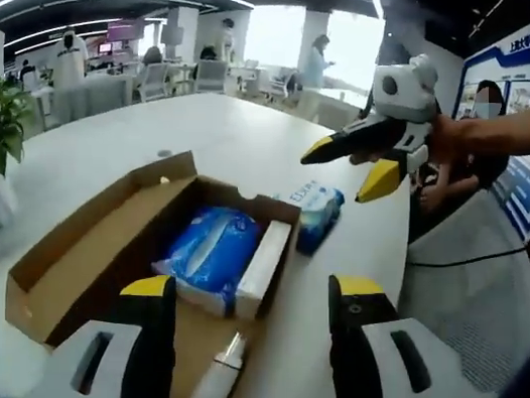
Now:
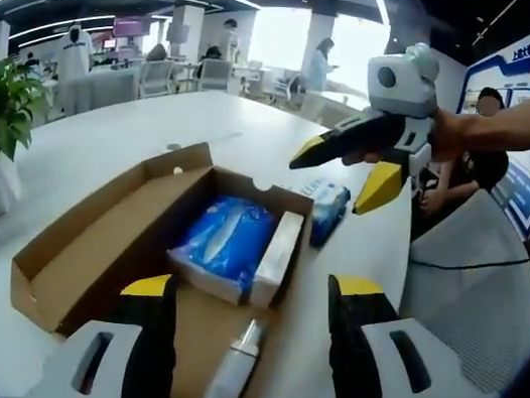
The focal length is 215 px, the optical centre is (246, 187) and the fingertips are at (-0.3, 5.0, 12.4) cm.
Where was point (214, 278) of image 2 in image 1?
[197, 291]
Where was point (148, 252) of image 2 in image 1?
[133, 264]
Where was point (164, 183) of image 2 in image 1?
[151, 194]
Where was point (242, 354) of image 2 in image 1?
[225, 366]
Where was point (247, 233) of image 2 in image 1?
[230, 245]
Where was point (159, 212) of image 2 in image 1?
[142, 226]
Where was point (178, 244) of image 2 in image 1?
[162, 257]
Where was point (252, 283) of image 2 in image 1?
[234, 297]
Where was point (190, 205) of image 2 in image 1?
[175, 216]
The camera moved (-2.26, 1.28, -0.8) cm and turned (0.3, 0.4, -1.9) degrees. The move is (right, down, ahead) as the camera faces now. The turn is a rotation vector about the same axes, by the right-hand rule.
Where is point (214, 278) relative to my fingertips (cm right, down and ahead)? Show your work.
Same point in image 1: (197, 291)
Lens distortion: too large to triangulate
Estimated depth ≈ 21.1 cm
Right of the camera ≈ -3.5 cm
Down from the camera ≈ 9.7 cm
From the fingertips = (right, down, depth) - fingertips = (-3.5, 9.7, 21.1) - (-0.3, 5.0, 12.4) = (-3.2, 4.7, 8.7) cm
Would closing now pinch that exact spot? no
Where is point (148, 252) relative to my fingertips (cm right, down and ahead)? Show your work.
Same point in image 1: (133, 264)
Lens distortion: too large to triangulate
Estimated depth ≈ 19.8 cm
Right of the camera ≈ -10.2 cm
Down from the camera ≈ 6.8 cm
From the fingertips = (right, down, depth) - fingertips = (-10.2, 6.8, 19.8) - (-0.3, 5.0, 12.4) = (-9.9, 1.8, 7.4) cm
Would closing now pinch that exact spot? no
